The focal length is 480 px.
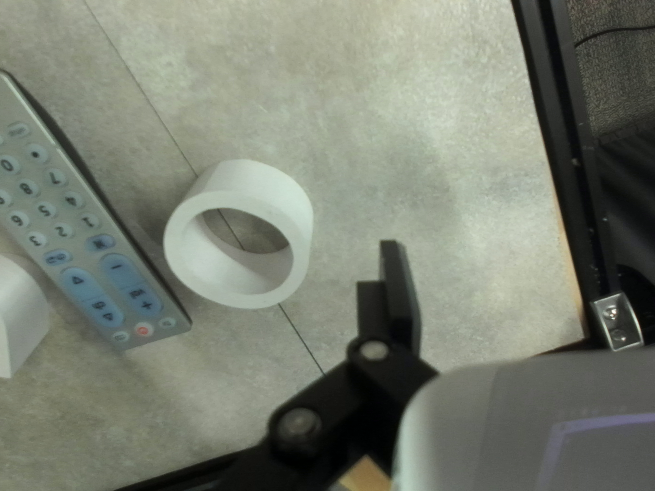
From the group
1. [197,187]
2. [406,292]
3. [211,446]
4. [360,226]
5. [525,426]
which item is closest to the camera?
[525,426]

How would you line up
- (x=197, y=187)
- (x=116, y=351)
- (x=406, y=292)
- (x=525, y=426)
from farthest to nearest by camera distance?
1. (x=116, y=351)
2. (x=197, y=187)
3. (x=406, y=292)
4. (x=525, y=426)

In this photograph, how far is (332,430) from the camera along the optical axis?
0.098m

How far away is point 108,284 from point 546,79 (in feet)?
0.782

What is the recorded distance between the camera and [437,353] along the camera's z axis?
307 millimetres

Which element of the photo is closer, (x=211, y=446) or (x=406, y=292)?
(x=406, y=292)

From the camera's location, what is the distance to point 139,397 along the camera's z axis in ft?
1.087

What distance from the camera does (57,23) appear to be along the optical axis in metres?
0.221

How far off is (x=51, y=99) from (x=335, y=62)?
0.434ft

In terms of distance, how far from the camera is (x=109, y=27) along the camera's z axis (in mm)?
221

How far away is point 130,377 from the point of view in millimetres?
322

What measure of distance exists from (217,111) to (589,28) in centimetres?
107.4

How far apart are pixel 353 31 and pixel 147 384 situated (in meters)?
0.249

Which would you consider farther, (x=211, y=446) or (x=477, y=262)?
(x=211, y=446)

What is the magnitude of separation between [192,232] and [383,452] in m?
0.159

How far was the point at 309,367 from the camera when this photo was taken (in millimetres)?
315

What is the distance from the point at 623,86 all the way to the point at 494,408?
1252 millimetres

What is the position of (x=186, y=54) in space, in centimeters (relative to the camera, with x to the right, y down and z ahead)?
(-6.2, -8.5, 22.5)

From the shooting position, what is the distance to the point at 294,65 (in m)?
0.225

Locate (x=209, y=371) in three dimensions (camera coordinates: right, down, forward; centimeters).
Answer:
(-7.5, 8.0, 31.8)

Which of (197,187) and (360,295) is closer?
(360,295)

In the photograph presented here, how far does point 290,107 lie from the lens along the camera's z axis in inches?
9.25

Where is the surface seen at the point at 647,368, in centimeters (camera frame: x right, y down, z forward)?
(5.4, 2.1, 7.9)
